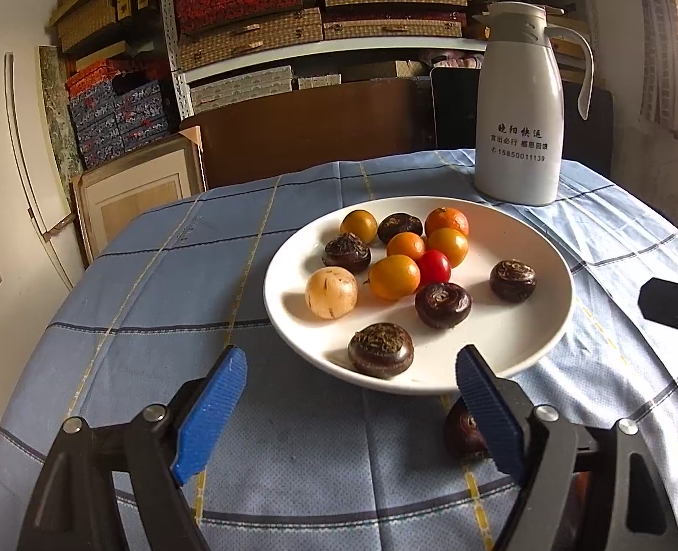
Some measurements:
3D distance between the surface at column 444, row 363 and the surface at column 604, row 359 (centimeters):
13.5
3D distance between the surface at column 486, row 294 and the surface at column 321, row 49 (centimeters):
106.6
3D distance between the surface at column 288, row 88 and the surface at column 137, row 64 (centimeters):
85.8
